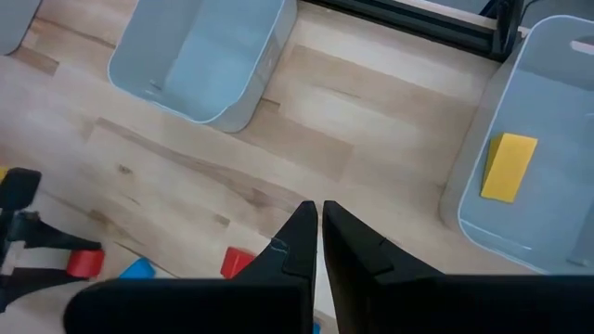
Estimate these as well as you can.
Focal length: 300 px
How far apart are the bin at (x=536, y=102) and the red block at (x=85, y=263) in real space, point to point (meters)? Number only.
0.520
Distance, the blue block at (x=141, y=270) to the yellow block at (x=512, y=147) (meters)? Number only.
0.405
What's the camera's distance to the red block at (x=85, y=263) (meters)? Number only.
0.344
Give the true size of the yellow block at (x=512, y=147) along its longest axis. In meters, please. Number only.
0.065
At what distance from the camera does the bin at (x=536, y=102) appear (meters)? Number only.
0.302
